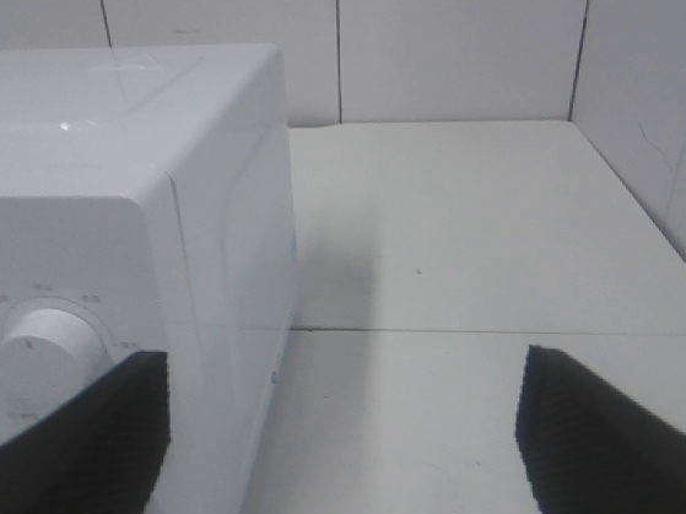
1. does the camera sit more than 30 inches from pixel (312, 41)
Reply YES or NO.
YES
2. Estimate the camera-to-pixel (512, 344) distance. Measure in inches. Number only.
21.9
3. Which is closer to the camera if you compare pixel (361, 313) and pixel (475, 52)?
pixel (361, 313)
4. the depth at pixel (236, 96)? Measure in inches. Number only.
14.4
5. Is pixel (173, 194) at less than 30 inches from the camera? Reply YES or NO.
YES
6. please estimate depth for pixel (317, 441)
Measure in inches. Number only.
18.3
